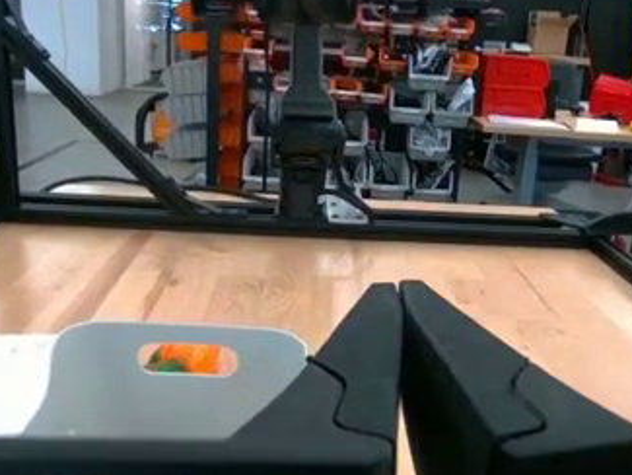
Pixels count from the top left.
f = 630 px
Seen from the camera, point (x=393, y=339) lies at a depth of 8.0cm.
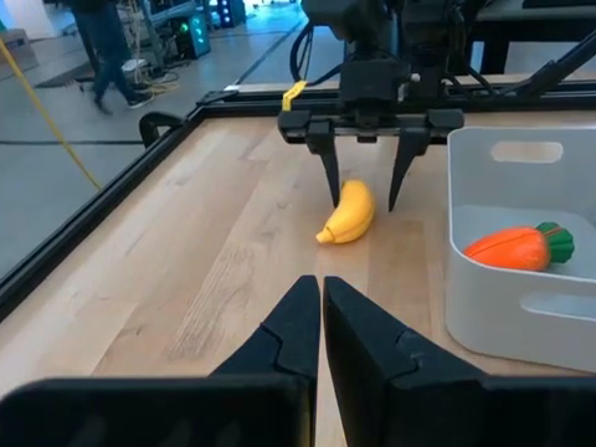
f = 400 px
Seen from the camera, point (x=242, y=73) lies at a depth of 364.4cm.
